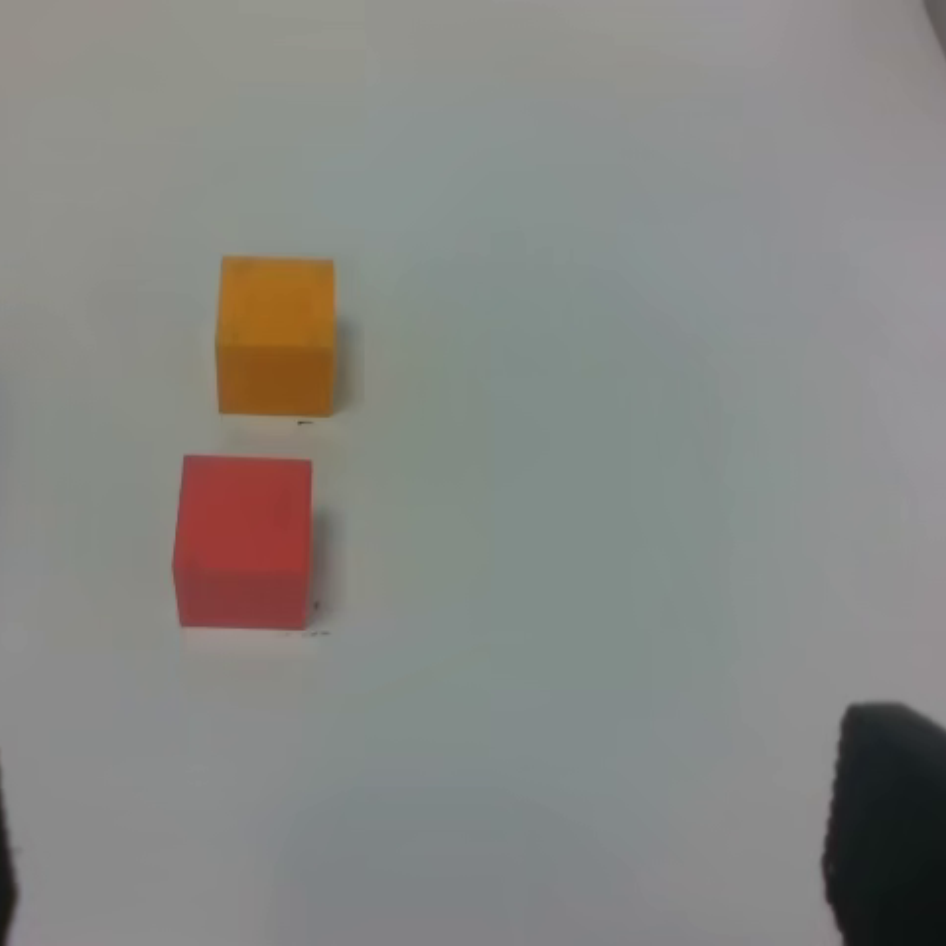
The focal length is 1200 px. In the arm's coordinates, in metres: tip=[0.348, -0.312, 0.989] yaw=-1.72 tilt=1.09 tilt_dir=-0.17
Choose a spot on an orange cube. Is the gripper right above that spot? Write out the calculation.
Orange cube: pixel (276, 336)
Spot straight below the gripper: below the picture
Offset right in the picture ≈ -0.018 m
Offset up in the picture ≈ 0.247 m
Picture right, in the arm's axes = (cos(yaw), sin(yaw)) = (cos(-1.72), sin(-1.72)) = (-0.149, -0.989)
Picture up, in the arm's axes = (-sin(yaw), cos(yaw)) = (0.989, -0.149)
Move = offset right · picture right + offset up · picture up = -0.018 · (-0.149, -0.989) + 0.247 · (0.989, -0.149) = (0.247, -0.019) m
Target = tip + move = (0.348, -0.312) + (0.247, -0.019) = (0.595, -0.331) m
Length of the move = √(0.247² + (-0.019)²) = 0.248 m
Lined up (within 0.02 m)? 0.248 ≥ 0.02, so no
